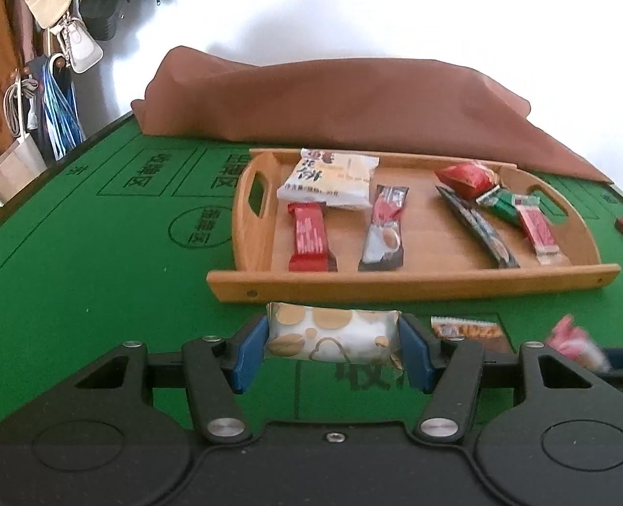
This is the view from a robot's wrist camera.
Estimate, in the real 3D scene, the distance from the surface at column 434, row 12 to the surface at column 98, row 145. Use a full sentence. The surface at column 98, row 145 lies at a distance from the surface at column 434, row 12 of about 0.883 meters.
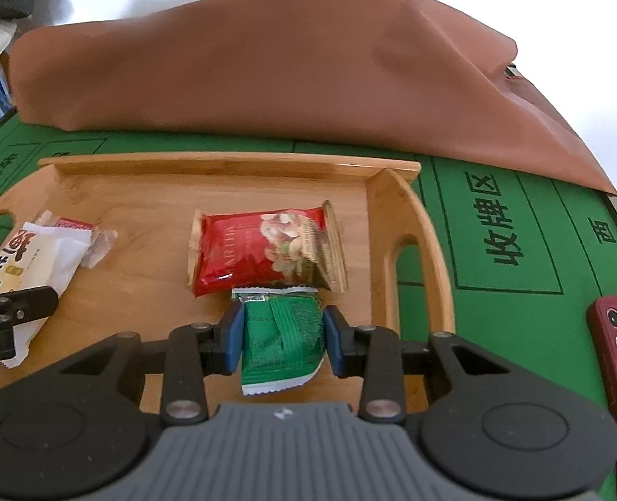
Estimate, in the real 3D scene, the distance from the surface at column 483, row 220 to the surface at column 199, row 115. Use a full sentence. The surface at column 199, row 115 lies at a distance from the surface at column 483, row 220 of about 0.286 meters.
